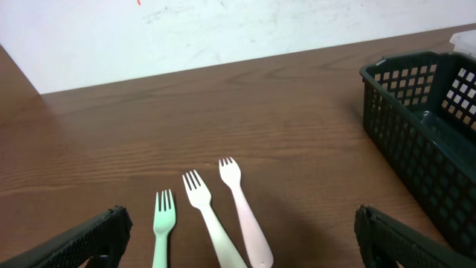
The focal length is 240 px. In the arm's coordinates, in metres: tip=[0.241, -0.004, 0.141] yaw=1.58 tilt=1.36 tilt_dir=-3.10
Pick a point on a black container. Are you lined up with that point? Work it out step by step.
Black container: at (420, 86)
Going straight down, the gripper lands: below the image
Offset right in the image ≈ 0.232 m
Offset up in the image ≈ 0.241 m
Image right, in the arm's axes = (cos(yaw), sin(yaw)) = (cos(1.58), sin(1.58)) = (-0.009, 1.000)
Image up, in the arm's axes = (-sin(yaw), cos(yaw)) = (-1.000, -0.009)
Move = offset right · image right + offset up · image up = 0.232 · (-0.009, 1.000) + 0.241 · (-1.000, -0.009) = (-0.243, 0.230) m
Goal = tip + move = (0.241, -0.004) + (-0.243, 0.230) = (-0.002, 0.226) m
Length of the move = √((-0.243)² + 0.230²) = 0.335 m
Lined up (within 0.02 m)? 0.335 ≥ 0.02, so no
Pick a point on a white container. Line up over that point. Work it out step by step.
White container: at (463, 39)
Going straight down, the gripper lands: below the image
Offset right in the image ≈ 0.305 m
Offset up in the image ≈ 0.290 m
Image right, in the arm's axes = (cos(yaw), sin(yaw)) = (cos(1.58), sin(1.58)) = (-0.009, 1.000)
Image up, in the arm's axes = (-sin(yaw), cos(yaw)) = (-1.000, -0.009)
Move = offset right · image right + offset up · image up = 0.305 · (-0.009, 1.000) + 0.290 · (-1.000, -0.009) = (-0.293, 0.302) m
Goal = tip + move = (0.241, -0.004) + (-0.293, 0.302) = (-0.052, 0.298) m
Length of the move = √((-0.293)² + 0.302²) = 0.421 m
Already lined up (within 0.02 m)? 0.421 ≥ 0.02, so no
